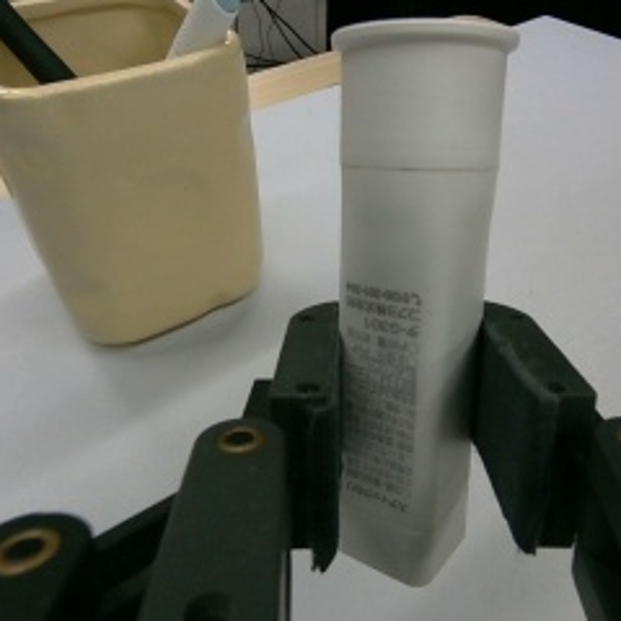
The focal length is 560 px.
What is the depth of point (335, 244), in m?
0.297
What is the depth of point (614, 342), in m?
0.254
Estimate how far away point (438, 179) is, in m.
0.081
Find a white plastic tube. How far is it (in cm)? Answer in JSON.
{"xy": [423, 65], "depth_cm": 7.6}
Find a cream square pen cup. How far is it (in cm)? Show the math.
Pixel: (120, 143)
Edges: (10, 196), (247, 91)
Span in the image = √((247 − 10)² + (196 − 91)²) = 259 px
Actual span ≈ 8.4 cm
Depth = focal length × actual span ÷ span in the image = 560 × 8.4 ÷ 259 = 18.2 cm
